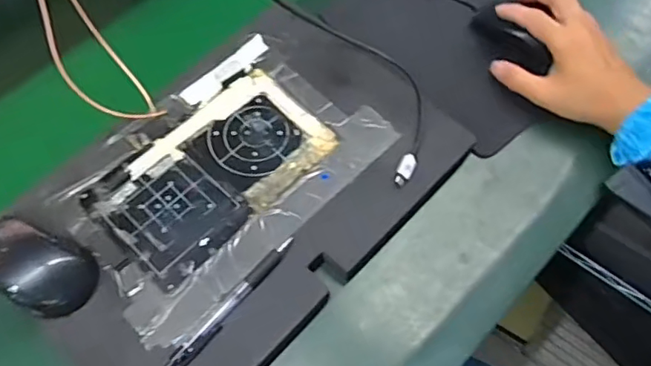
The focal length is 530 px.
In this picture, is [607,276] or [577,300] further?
[577,300]

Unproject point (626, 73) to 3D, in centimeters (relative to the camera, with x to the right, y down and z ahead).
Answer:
(28.4, -10.2, 49.9)

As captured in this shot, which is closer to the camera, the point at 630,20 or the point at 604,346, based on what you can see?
the point at 630,20

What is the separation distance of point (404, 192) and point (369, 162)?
4.4cm

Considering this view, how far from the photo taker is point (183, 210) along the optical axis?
0.472 m

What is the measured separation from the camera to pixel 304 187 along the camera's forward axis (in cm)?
48.2

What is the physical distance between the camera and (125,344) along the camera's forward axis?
417 millimetres

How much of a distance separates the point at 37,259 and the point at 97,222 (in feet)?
0.187

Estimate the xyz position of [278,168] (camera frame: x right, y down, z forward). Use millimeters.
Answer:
(-43, -12, 490)

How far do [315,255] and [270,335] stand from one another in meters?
0.077

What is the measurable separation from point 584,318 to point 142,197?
2.692 feet

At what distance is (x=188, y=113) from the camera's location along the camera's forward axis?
0.517 metres

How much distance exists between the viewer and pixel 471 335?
0.447 m

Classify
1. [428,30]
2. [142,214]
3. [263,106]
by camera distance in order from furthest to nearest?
[428,30] > [263,106] > [142,214]

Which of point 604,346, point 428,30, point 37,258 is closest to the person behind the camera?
point 37,258

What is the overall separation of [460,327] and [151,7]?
1.888 ft

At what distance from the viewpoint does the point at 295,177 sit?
0.486m

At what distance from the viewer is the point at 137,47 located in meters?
0.738

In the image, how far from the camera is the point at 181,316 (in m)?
0.426

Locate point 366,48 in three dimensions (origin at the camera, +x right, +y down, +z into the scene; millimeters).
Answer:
(42, -136, 548)

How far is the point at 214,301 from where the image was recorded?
431 mm

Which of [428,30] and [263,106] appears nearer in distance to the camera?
[263,106]

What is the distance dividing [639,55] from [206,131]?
0.504 metres
